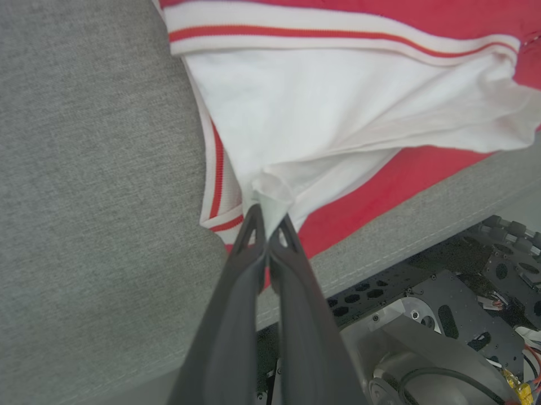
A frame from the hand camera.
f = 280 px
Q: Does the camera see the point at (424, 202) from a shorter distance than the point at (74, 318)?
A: No
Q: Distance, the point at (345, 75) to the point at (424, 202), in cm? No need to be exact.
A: 9 cm
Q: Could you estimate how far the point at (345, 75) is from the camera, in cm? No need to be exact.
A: 13 cm
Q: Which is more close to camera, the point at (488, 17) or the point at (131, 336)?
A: The point at (131, 336)
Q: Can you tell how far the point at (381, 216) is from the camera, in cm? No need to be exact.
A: 17 cm
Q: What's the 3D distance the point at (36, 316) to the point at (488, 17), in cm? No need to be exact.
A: 29 cm
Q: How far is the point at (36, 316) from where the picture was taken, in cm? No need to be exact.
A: 12 cm
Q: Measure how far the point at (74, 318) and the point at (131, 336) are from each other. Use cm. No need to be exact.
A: 3 cm
